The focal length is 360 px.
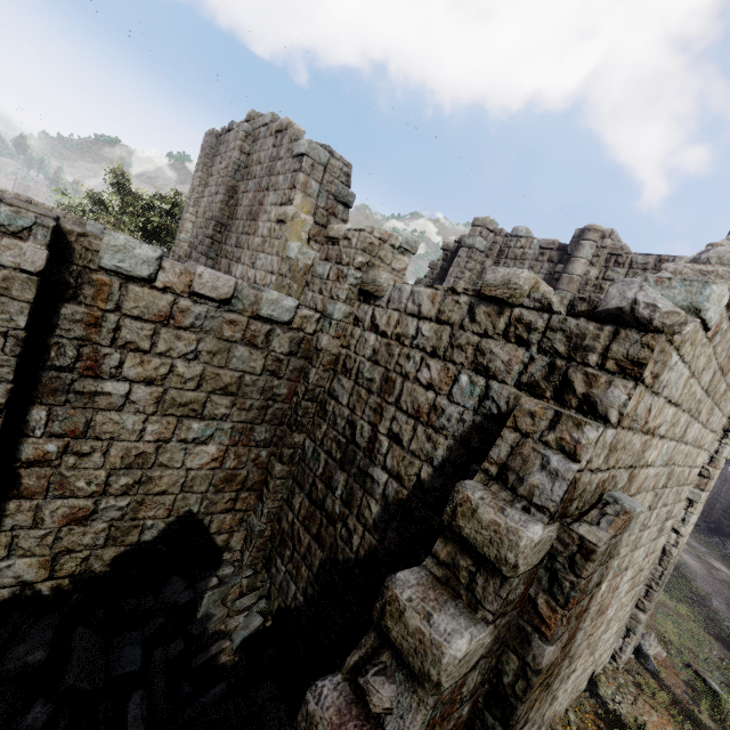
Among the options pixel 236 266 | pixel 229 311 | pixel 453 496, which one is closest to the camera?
pixel 453 496

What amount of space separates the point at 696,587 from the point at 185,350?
2346 cm

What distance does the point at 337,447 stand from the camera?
6.50m

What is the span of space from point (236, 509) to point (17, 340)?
460cm

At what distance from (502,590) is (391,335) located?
12.7 feet

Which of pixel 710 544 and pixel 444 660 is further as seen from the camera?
pixel 710 544

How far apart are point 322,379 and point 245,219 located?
7.98 meters

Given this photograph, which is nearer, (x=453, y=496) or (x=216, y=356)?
(x=453, y=496)

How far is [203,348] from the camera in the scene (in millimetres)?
5855

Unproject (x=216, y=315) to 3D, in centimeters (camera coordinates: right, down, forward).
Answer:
(-237, -79, 581)

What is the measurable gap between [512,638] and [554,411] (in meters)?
2.22

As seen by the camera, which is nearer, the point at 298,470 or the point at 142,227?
the point at 298,470

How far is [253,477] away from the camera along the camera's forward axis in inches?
285

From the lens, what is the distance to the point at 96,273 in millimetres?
4738

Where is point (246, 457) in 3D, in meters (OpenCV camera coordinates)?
(-2.26, 1.78, 7.00)

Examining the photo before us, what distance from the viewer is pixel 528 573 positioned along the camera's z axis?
3.26 m

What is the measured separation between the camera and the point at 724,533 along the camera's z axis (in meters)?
27.5

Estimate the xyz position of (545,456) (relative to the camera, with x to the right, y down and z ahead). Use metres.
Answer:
(1.65, 0.84, 3.34)

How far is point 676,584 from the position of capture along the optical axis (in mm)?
16547

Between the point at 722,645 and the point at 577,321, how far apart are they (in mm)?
17293

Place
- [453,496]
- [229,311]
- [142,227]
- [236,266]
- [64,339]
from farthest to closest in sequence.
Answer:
[142,227], [236,266], [229,311], [64,339], [453,496]

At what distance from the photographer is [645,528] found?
23.7 feet

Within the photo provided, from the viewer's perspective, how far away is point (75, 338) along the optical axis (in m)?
4.82
